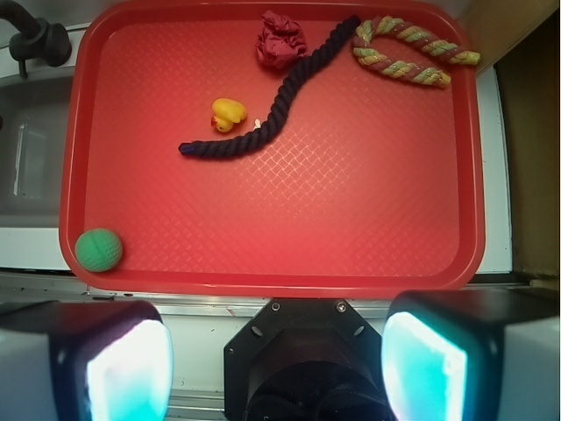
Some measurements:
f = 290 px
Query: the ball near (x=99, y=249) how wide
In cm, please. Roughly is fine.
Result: 5 centimetres
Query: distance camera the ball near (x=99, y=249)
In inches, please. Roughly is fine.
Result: The depth is 11 inches.
